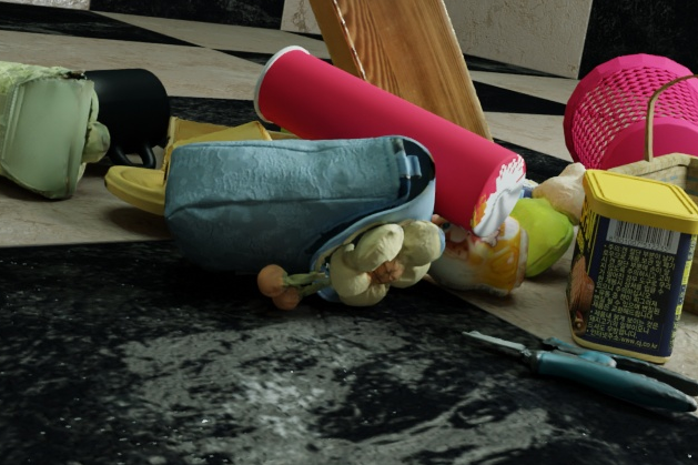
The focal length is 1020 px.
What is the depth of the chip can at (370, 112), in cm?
79.9
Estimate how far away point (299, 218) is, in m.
0.646
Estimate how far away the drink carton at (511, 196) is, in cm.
106.8
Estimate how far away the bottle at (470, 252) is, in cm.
79.0
